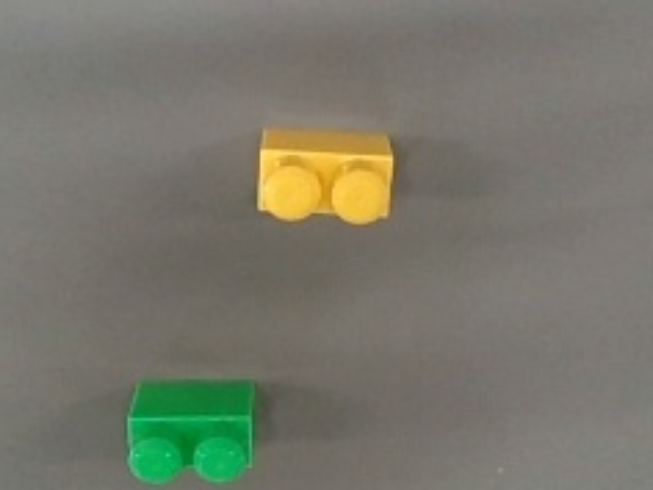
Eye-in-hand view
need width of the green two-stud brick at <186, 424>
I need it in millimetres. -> 45 millimetres
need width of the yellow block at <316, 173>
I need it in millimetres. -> 60 millimetres
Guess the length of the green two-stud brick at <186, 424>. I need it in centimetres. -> 6.3 centimetres
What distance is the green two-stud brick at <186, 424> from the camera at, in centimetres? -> 54.5 centimetres
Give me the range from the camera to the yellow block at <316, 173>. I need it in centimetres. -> 49.9 centimetres
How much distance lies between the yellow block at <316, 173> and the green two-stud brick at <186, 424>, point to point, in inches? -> 5.9 inches
